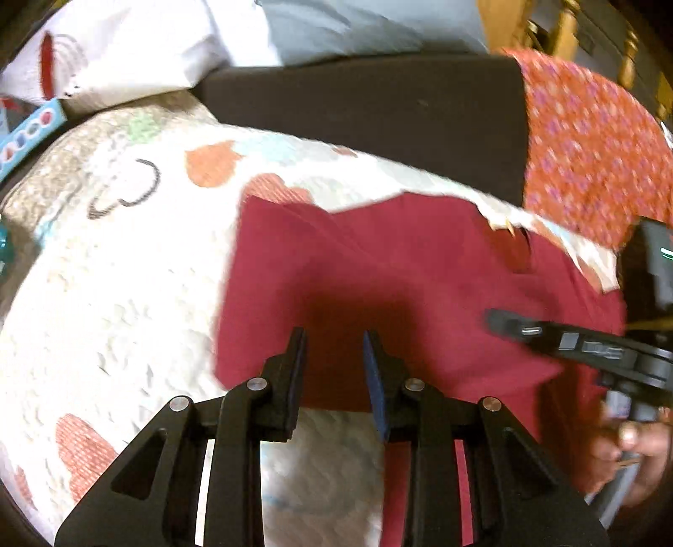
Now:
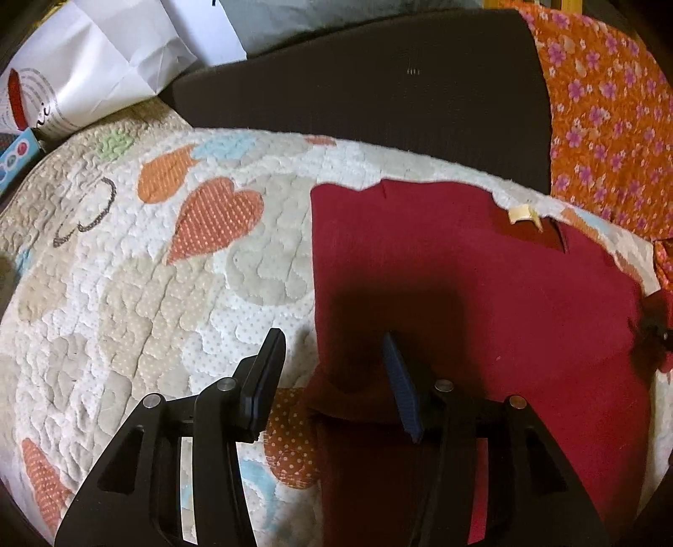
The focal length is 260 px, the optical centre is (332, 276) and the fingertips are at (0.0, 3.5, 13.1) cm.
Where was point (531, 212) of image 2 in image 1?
[507, 222]
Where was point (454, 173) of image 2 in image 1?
[448, 187]
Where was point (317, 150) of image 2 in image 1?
[344, 160]
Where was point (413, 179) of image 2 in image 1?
[422, 192]
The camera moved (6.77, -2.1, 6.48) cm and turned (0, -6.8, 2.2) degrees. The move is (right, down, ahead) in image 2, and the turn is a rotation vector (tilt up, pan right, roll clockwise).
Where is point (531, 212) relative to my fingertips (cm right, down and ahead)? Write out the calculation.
In image 1: (507, 222)
Lens distortion: too large to triangulate
Estimated depth: about 20.0 cm
Right of the camera: about 20.0 cm
Down from the camera: about -6.4 cm
From the fingertips = (right, down, depth) - fingertips = (20.0, -6.4, 20.0) - (0.0, 3.5, 13.1) = (20.0, -9.9, 6.9) cm
Between the fingers? no
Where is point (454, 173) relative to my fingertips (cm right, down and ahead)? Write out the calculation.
In image 1: (448, 187)
Lens distortion: too large to triangulate
Estimated depth: about 25.9 cm
Right of the camera: about 13.9 cm
Down from the camera: about -11.7 cm
From the fingertips = (right, down, depth) - fingertips = (13.9, -11.7, 25.9) - (0.0, 3.5, 13.1) = (13.9, -15.2, 12.8) cm
Between the fingers? no
